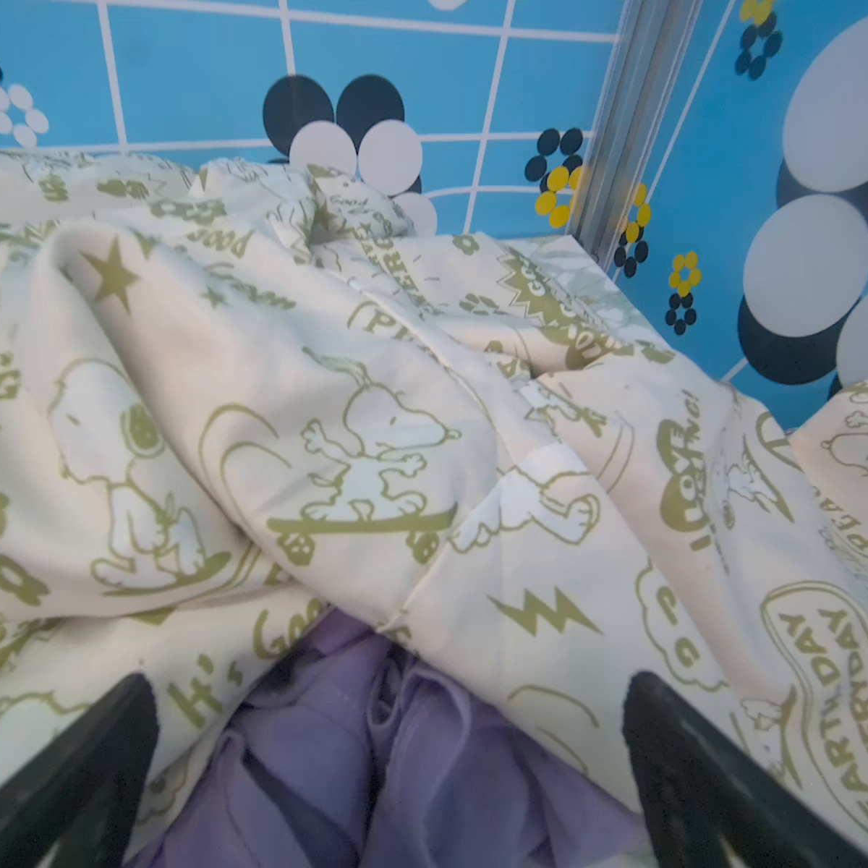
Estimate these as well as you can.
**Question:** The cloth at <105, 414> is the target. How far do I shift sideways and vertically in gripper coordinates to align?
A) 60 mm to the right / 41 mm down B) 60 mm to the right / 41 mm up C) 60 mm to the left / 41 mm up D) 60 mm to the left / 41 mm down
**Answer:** C) 60 mm to the left / 41 mm up

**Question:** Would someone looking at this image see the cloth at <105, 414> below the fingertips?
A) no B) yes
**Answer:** A) no

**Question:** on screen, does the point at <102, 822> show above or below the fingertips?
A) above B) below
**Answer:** B) below

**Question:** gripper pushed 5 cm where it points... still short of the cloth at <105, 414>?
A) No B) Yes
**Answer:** A) No

